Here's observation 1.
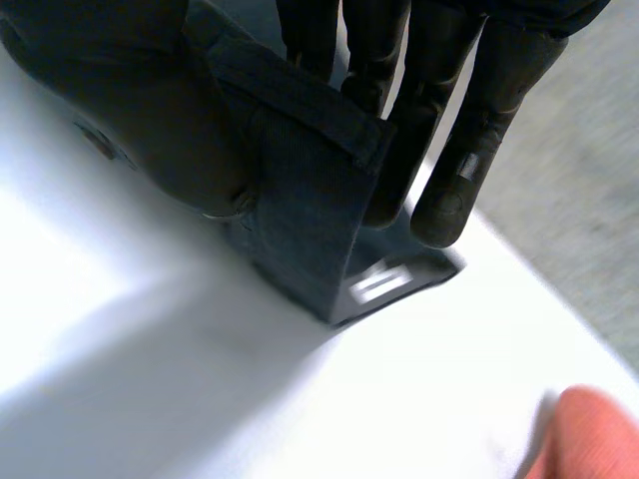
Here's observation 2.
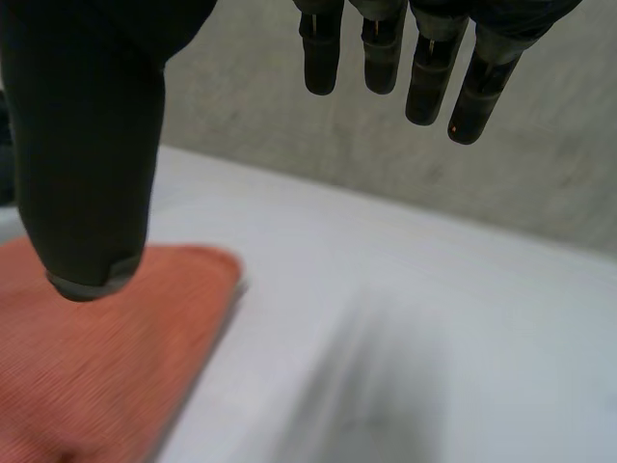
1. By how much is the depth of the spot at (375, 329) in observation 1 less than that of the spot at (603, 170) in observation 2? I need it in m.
0.285 meters
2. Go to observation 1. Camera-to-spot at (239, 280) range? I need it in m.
0.249 meters
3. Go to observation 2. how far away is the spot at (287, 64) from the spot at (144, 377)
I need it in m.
0.634 meters
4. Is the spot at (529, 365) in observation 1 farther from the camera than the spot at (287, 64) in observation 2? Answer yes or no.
no
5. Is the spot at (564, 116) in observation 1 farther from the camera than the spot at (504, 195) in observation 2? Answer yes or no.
no
